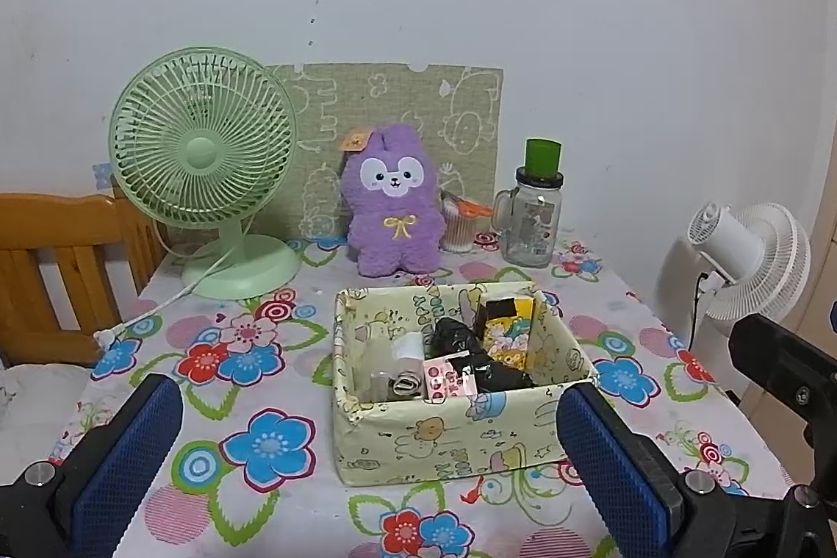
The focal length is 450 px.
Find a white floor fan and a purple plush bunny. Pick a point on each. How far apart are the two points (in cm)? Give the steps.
White floor fan: pixel (747, 265), depth: about 63.3 cm
Purple plush bunny: pixel (393, 204), depth: about 61.9 cm
Gap in the image plane: about 69.4 cm
Depth gap = 63.3 - 61.9 = 1.4 cm
Straight-line distance = sqrt(gap in the image plane^2 + depth gap^2) = sqrt(69.4^2 + 1.4^2) = 69.4 cm
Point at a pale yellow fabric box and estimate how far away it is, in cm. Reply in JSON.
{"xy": [456, 445], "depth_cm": 29.9}
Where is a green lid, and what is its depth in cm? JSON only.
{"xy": [543, 158], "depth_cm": 59.3}
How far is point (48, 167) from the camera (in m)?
0.647
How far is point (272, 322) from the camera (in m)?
0.537
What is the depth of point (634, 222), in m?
0.798
